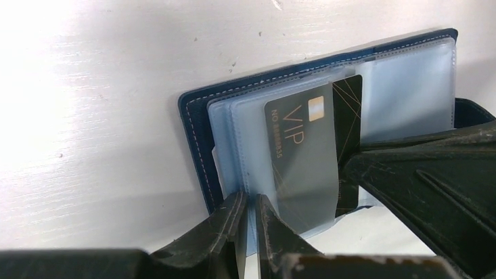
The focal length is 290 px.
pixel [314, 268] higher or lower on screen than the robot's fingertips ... lower
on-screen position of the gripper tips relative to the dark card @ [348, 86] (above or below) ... below
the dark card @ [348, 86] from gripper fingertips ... 7 cm
